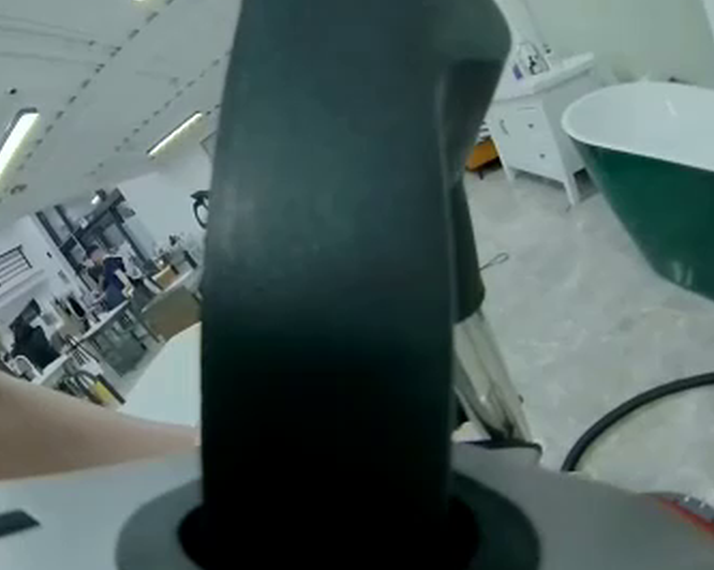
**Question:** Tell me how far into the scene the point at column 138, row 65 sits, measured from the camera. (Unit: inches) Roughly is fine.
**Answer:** 95 in

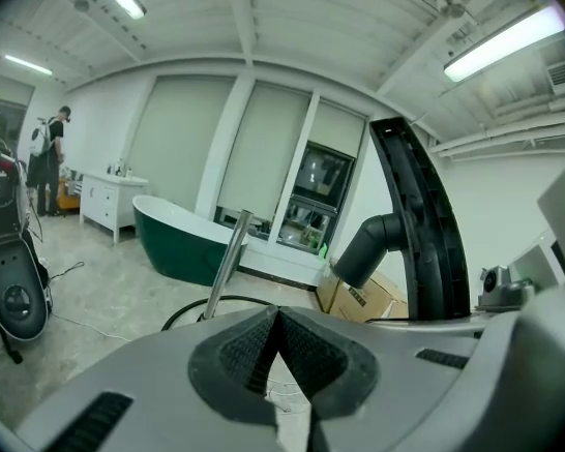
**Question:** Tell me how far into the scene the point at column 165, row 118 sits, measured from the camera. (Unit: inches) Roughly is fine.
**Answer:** 65 in

